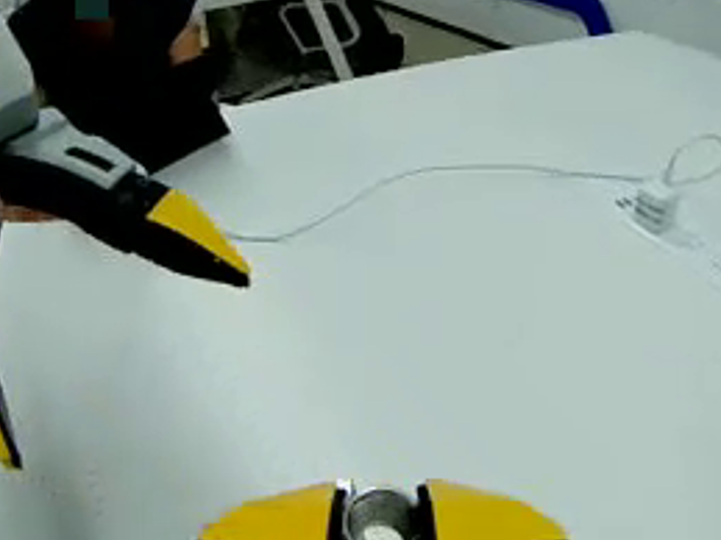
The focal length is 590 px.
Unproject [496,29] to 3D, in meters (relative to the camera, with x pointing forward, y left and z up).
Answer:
(3.301, -0.831, 1.462)

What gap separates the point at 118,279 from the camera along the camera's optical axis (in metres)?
0.491

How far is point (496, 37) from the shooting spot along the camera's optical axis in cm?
333.5

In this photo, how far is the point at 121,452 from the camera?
1.118 ft

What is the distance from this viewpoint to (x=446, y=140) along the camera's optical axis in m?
0.663

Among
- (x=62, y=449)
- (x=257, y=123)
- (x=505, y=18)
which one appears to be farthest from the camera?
(x=505, y=18)

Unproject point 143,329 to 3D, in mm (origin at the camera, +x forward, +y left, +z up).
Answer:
(435, 169, -49)

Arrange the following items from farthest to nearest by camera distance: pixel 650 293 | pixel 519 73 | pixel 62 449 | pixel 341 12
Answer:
pixel 341 12
pixel 519 73
pixel 650 293
pixel 62 449

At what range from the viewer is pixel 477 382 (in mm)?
370

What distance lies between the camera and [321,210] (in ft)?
1.833

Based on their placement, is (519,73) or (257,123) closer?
(257,123)

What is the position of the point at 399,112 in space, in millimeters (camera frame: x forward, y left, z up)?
(746, -50, 205)

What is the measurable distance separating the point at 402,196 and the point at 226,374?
0.263 meters

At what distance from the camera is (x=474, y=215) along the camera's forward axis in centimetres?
53.1

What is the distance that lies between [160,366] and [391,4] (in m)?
4.583

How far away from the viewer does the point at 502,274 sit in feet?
1.504

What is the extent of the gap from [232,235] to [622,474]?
1.270ft

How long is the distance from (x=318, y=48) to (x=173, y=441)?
229.9 cm

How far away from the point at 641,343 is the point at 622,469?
111 millimetres

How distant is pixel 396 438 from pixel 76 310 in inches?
11.58

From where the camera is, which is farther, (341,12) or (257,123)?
(341,12)

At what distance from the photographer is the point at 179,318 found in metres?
0.444

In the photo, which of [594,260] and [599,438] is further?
[594,260]
